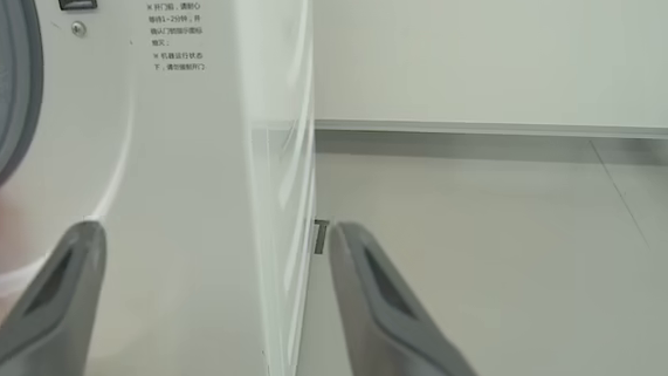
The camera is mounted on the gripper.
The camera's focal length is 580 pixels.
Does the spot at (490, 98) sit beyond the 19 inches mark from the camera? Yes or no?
Yes

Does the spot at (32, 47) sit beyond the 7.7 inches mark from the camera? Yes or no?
Yes

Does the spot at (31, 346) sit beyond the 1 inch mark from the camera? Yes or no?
Yes

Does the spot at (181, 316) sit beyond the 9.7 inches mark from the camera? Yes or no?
Yes

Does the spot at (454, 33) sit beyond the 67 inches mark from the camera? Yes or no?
No

